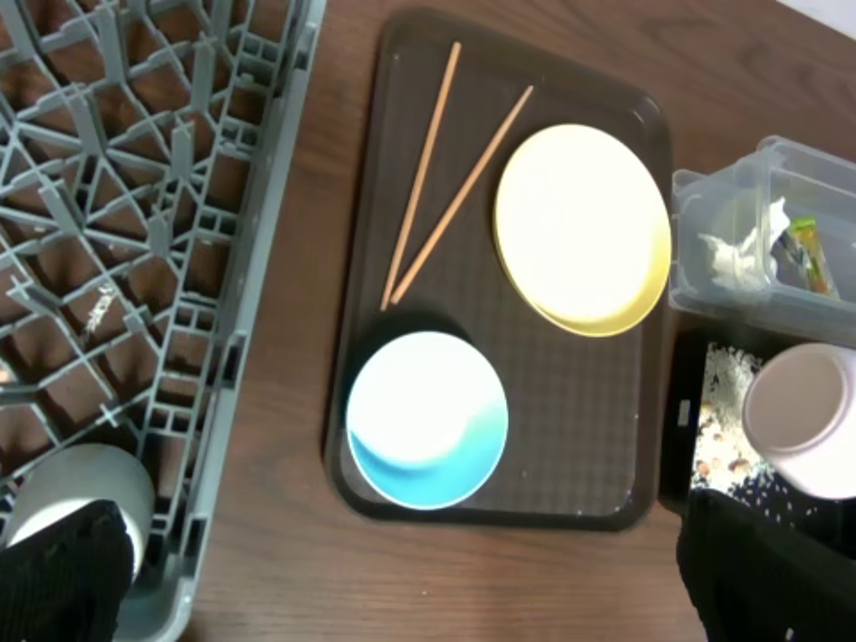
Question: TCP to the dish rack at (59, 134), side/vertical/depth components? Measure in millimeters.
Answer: 214 to the left / 18 up / 310 forward

